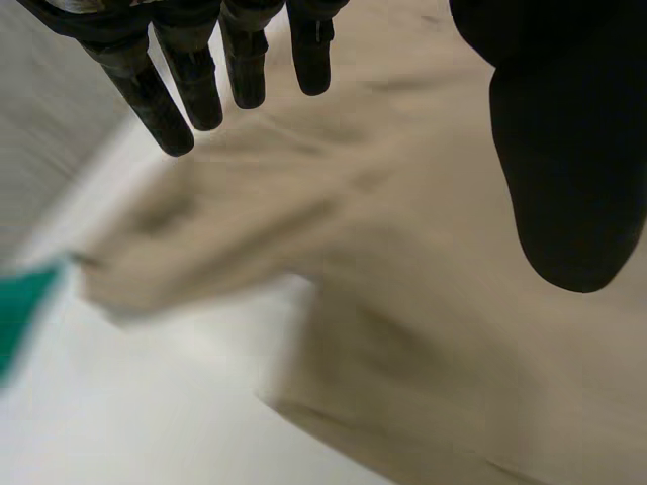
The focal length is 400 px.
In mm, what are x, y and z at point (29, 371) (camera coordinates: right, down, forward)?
(-302, 129, 402)

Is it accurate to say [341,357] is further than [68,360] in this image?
No

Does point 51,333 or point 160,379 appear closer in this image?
point 160,379

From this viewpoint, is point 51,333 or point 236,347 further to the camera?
point 51,333

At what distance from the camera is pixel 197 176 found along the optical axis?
0.47m

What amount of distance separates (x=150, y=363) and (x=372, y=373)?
0.20 meters

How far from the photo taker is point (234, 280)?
0.34 m

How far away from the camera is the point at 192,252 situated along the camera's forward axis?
1.288ft

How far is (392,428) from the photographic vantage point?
0.22 metres

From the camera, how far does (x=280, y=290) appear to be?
1.033ft

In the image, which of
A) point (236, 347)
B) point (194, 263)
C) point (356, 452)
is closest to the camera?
point (356, 452)

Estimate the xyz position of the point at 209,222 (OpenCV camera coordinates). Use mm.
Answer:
(-118, -24, 409)

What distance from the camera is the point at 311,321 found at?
0.28 metres

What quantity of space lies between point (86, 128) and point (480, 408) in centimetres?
71.3

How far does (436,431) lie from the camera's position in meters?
0.21

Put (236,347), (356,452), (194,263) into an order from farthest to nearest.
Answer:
1. (194,263)
2. (236,347)
3. (356,452)

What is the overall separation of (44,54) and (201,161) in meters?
0.35

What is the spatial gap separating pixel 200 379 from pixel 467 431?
193 mm

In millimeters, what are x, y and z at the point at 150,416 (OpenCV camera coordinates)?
(-133, 131, 300)

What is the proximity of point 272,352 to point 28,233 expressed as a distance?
0.55 meters

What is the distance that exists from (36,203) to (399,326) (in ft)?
2.07

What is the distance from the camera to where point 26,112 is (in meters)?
0.59

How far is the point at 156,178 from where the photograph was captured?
514 millimetres
